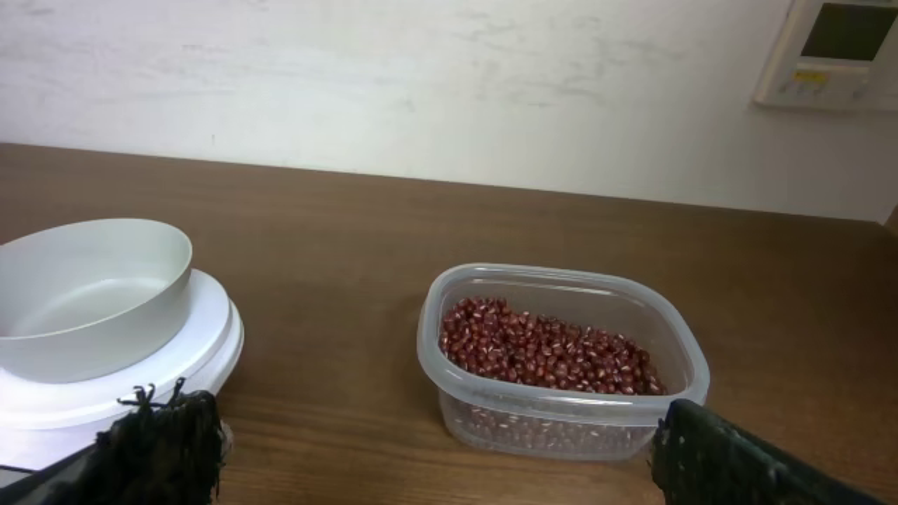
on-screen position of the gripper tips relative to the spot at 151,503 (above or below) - above
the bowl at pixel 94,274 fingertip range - 0.327 m
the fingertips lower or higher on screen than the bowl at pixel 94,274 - lower
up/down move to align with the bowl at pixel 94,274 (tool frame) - 0.073 m down
